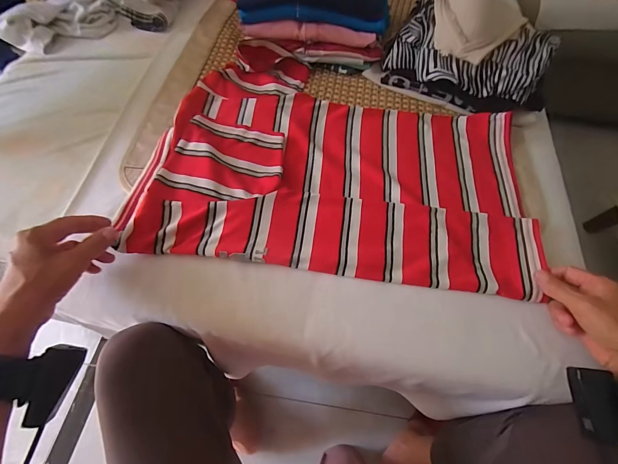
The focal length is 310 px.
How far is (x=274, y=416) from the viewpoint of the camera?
2.262 feet

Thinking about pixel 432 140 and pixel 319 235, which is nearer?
pixel 319 235

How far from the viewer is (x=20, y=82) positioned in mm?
552

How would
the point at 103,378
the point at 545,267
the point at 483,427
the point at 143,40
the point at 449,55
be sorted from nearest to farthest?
the point at 103,378, the point at 545,267, the point at 483,427, the point at 449,55, the point at 143,40

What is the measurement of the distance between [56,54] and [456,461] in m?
0.992

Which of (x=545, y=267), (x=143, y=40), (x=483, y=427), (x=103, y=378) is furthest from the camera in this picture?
(x=143, y=40)

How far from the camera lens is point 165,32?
64.6cm

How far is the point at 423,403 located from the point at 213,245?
0.487 m

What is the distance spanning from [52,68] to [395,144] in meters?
0.623

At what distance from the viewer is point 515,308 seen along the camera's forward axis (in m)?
0.384

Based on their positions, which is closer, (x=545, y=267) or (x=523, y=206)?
(x=545, y=267)

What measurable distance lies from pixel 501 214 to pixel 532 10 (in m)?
0.747

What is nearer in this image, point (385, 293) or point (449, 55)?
point (385, 293)

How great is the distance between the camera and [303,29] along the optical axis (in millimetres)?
547

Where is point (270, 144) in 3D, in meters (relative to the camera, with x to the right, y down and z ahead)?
(-0.060, -0.137, 0.495)

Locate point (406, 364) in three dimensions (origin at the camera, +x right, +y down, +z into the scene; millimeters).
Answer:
(123, 167, 380)

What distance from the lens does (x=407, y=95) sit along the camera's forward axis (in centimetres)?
58.0

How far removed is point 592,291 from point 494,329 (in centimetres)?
11.3

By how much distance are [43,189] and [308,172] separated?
378 millimetres

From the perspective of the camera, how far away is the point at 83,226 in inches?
14.13

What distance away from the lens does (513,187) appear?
0.476m

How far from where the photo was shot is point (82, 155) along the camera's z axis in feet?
1.577

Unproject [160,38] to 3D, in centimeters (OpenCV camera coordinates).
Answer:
(-29.0, -37.8, 62.9)
